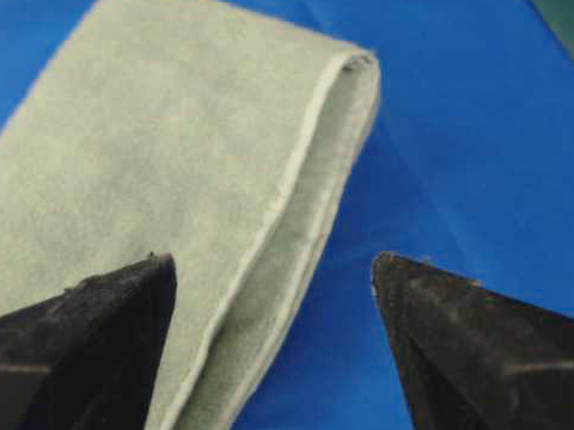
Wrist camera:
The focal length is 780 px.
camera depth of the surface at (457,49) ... 520 mm.
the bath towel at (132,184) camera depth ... 410 mm.
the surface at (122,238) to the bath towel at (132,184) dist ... 29 mm.
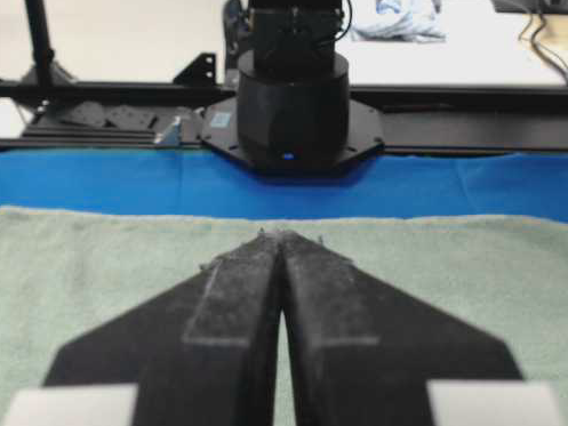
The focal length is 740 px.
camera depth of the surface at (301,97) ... 660 mm.
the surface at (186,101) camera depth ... 831 mm.
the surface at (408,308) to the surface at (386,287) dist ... 11 mm.
